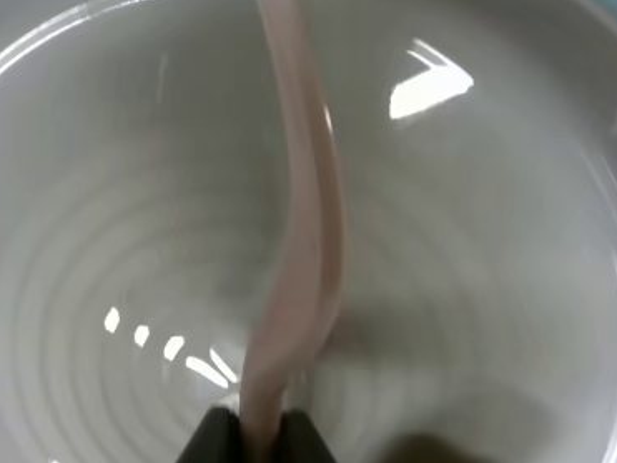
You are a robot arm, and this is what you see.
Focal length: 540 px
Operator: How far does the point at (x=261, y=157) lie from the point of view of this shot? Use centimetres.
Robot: Approximately 10.1 centimetres.
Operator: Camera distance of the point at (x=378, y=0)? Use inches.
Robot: I'd say 3.8 inches.
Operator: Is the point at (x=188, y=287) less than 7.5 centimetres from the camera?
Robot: no
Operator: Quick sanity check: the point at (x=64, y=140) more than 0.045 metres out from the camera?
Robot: yes
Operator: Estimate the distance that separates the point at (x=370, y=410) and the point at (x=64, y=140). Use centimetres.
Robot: About 8.4 centimetres apart.
